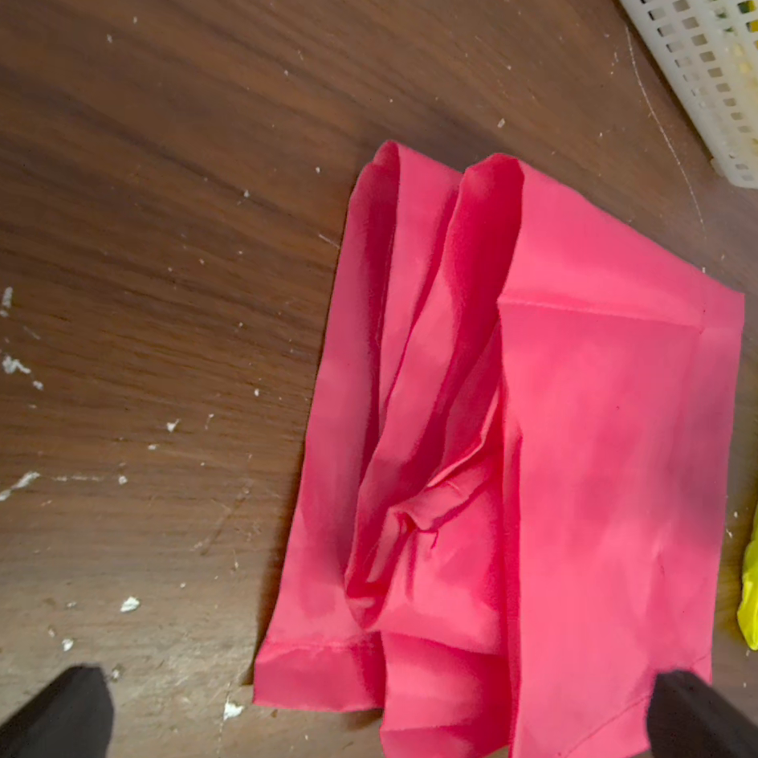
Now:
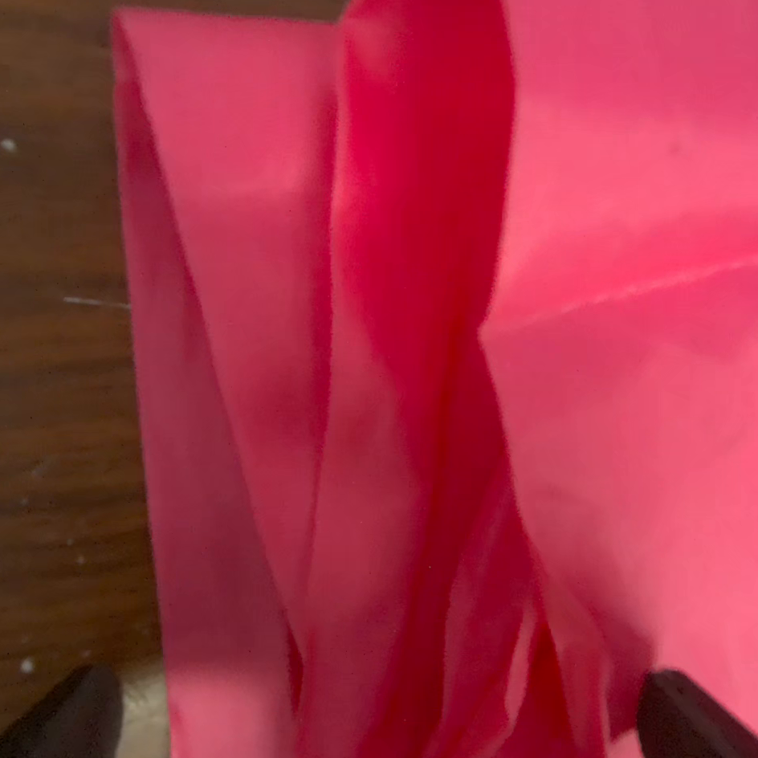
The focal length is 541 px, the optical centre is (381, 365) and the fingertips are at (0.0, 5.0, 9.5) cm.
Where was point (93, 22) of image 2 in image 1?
[358, 138]
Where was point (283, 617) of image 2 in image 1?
[371, 406]
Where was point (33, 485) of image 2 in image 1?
[284, 308]
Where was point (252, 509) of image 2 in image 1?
[379, 347]
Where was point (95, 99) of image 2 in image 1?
[351, 165]
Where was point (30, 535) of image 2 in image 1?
[277, 330]
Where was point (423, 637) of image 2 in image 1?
[438, 423]
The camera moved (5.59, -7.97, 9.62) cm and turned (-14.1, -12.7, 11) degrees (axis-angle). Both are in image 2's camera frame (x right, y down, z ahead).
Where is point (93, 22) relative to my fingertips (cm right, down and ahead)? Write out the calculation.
In image 1: (358, 138)
Lens distortion: small
Without the rotation = (358, 138) rotated by (14.1, 12.7, -11) degrees = (420, -44)
Disparity in x = 420 - 93 = 327 px
Pixels from centre = 420 - 381 = 39 px
Depth = (focal length * move right - pixels from centre * move ahead) / disparity = (541 * 5.59 - 39 * 9.62) / 327 = (3024.19 - 375.18) / 327 = 2649.01 / 327 = 8.1 cm
Right of the camera ≈ -4.3 cm
Down from the camera ≈ -4.8 cm
Offset = (right, down, depth) - fingertips = (-4.3, -4.8, 8.1) - (0.0, 5.0, 9.5) = (-4.3, -9.8, -1.4) cm
Between the fingers? no
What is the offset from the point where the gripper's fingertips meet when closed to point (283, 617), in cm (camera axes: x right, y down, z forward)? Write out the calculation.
In image 1: (371, 406)
Lens distortion: small
Without the rotation = (371, 406) rotated by (14.1, 12.7, -11) degrees = (488, 261)
Disparity in y = 261 - 617 = -356 px
Pixels from centre = 261 - 365 = -104 px
Depth = (focal length * move down - pixels from centre * move ahead) / disparity = (541 * (-7.97) - (-104) * 9.62) / (-356) = (-4311.77 - (-1000.48)) / (-356) = -3311.29 / (-356) = 9.3 cm
Right of the camera ≈ -1.7 cm
Down from the camera ≈ 4.0 cm
Offset = (right, down, depth) - fingertips = (-1.7, 4.0, 9.3) - (0.0, 5.0, 9.5) = (-1.7, -1.0, -0.2) cm
Between the fingers? maybe
